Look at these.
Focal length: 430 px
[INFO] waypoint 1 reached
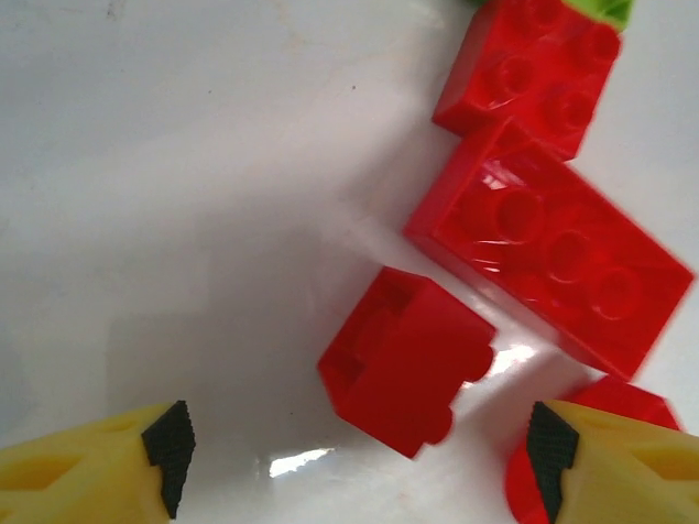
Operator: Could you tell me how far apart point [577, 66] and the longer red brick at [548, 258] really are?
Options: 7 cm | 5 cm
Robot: 5 cm
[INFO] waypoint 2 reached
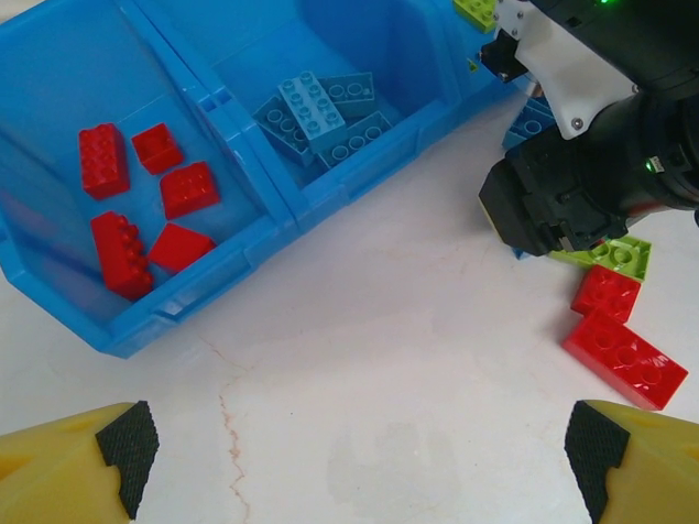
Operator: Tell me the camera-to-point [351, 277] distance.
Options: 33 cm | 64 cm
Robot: 33 cm
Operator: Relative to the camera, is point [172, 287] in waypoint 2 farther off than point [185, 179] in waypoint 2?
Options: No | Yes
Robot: No
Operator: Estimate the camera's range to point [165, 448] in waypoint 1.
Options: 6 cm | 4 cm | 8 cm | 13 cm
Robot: 8 cm
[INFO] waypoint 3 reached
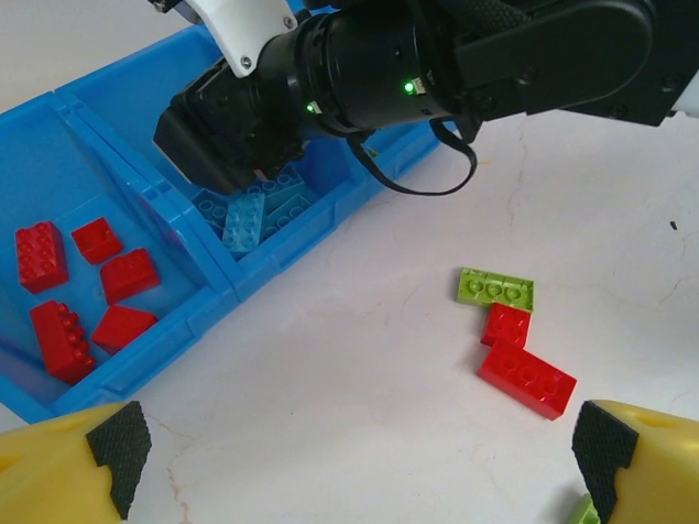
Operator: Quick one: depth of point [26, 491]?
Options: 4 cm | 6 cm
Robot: 6 cm
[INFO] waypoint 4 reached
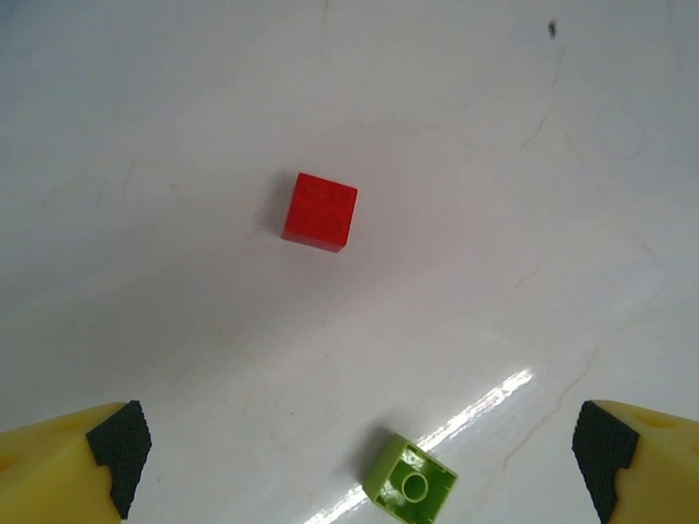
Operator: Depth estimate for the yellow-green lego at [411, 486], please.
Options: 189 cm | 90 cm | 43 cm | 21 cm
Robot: 21 cm
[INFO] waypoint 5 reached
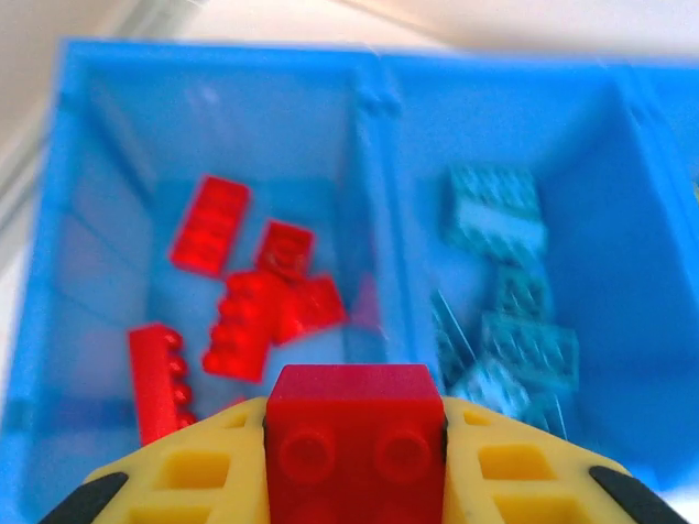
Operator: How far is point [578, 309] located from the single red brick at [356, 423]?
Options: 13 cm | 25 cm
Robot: 25 cm
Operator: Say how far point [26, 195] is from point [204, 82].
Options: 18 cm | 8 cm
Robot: 18 cm
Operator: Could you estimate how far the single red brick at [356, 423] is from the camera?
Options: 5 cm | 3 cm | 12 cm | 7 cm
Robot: 7 cm
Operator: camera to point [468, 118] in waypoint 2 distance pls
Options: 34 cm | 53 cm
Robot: 34 cm
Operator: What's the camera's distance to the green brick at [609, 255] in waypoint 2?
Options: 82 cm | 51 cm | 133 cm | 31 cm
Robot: 31 cm
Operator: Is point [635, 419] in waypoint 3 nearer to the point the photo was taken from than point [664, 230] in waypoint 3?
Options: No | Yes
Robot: Yes
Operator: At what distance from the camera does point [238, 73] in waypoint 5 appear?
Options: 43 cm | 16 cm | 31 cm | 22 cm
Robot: 22 cm
